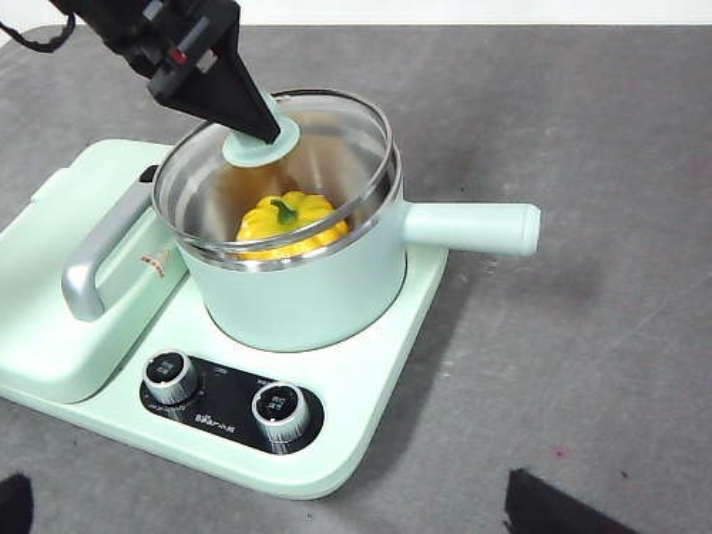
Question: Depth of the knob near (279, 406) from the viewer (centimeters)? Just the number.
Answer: 39.3

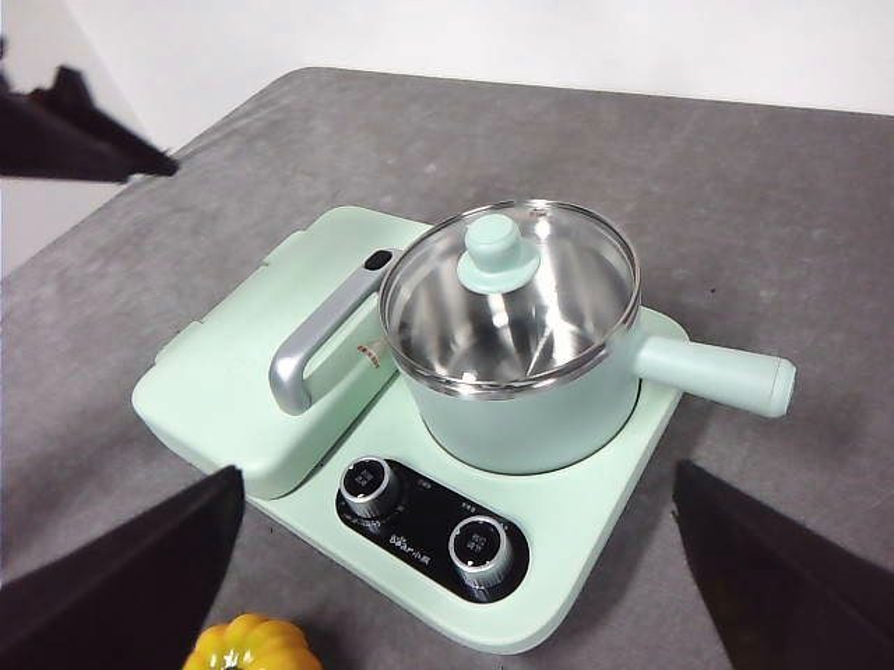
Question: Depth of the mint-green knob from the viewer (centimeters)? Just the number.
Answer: 35.2

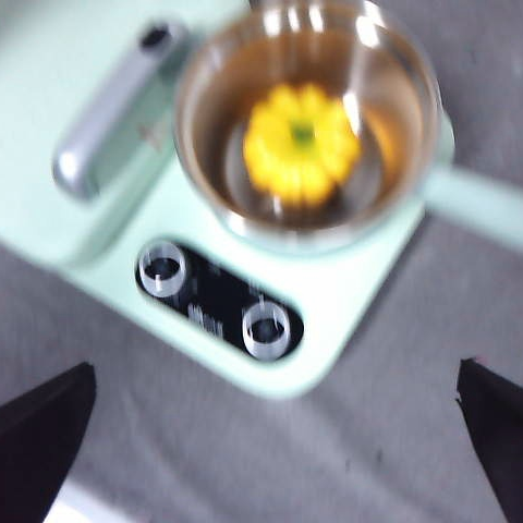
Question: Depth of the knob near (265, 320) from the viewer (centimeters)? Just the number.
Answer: 33.7

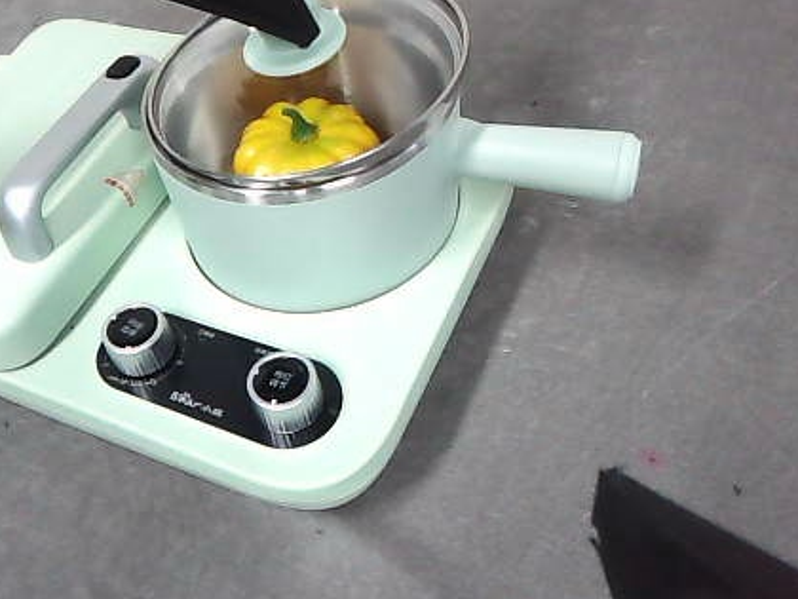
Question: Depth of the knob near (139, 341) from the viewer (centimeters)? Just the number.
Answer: 42.4

